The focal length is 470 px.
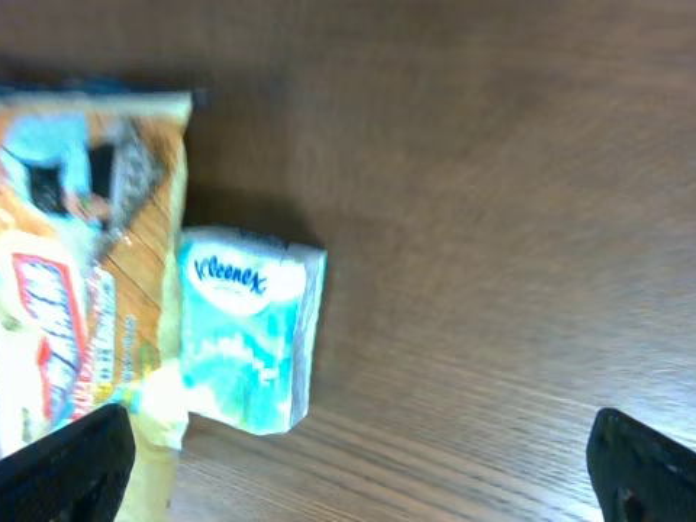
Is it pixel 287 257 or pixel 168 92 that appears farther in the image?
pixel 168 92

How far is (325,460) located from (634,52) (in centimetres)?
20.1

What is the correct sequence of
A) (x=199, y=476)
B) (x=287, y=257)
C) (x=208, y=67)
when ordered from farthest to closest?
(x=199, y=476) → (x=208, y=67) → (x=287, y=257)

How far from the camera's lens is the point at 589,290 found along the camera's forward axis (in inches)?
6.48

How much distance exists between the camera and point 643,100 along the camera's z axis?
5.82 inches

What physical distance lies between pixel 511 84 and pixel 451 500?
0.169 meters

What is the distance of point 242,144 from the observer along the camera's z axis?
7.84 inches

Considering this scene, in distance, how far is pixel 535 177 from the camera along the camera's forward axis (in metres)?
0.163

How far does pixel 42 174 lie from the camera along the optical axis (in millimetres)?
190

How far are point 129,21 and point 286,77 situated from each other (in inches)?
3.15

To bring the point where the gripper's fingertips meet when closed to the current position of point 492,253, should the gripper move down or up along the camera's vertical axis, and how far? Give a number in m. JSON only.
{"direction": "up", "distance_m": 0.037}

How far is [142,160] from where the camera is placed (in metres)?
0.177

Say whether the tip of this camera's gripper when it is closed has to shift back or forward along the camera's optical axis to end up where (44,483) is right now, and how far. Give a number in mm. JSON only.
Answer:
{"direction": "back", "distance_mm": 24}

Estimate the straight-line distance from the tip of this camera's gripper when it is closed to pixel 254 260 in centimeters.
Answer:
9.3

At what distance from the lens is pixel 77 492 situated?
0.079m

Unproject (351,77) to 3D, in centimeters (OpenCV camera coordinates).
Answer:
(0.1, -7.0, 17.8)

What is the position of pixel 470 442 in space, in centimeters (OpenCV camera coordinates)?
(5.0, 7.5, 19.2)

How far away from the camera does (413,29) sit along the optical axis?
0.167m

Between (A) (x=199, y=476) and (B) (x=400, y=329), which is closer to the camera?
(B) (x=400, y=329)

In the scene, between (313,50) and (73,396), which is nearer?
(313,50)

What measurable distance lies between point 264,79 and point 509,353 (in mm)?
145

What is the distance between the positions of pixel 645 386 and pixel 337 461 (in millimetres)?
131

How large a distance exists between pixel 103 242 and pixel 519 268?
0.521 feet

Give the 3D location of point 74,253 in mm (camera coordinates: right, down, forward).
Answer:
(-110, -3, 191)

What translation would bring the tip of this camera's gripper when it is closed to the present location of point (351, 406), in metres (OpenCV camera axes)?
(0.000, 0.029, 0.112)

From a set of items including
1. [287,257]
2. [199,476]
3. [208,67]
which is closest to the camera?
[287,257]

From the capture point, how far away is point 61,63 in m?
0.223
